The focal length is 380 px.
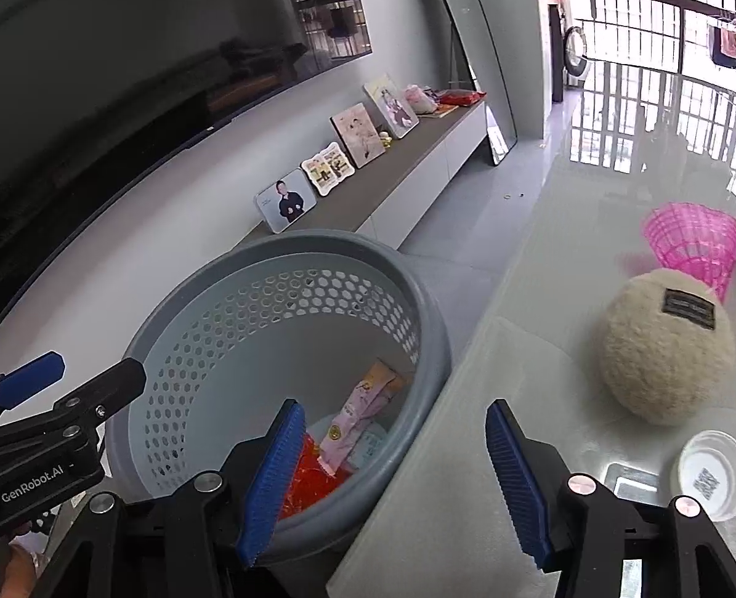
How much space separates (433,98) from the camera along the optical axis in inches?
56.86

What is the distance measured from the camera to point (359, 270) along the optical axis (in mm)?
308

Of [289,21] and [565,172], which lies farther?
[289,21]

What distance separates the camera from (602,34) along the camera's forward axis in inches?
93.00

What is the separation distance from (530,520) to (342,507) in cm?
11.2

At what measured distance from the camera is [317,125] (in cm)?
113.2

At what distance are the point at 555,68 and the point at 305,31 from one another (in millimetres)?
2339

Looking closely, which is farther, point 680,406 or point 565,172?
point 565,172

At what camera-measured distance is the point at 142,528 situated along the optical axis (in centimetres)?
6.1

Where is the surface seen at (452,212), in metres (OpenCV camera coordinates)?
(0.352, -0.371, 1.549)

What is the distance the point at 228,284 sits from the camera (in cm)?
34.0

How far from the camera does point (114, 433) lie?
0.715 ft

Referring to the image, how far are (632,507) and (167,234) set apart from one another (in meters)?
0.94

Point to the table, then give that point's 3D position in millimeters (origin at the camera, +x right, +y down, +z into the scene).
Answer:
[517, 580], at (52, 100, 99)

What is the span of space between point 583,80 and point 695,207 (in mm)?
3475

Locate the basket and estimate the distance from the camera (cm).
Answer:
(424, 303), 23.1 cm

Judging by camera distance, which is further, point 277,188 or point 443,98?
point 443,98

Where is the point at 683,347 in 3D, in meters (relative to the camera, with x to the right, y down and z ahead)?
(0.115, 0.016, 0.102)

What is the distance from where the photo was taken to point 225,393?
36.7 centimetres
